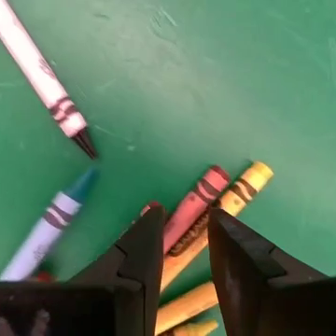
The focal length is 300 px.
**Question:** gap between jaw tips and the red-brown crayon at pixel (192, 205) in centimeters?
**Answer:** 1.3

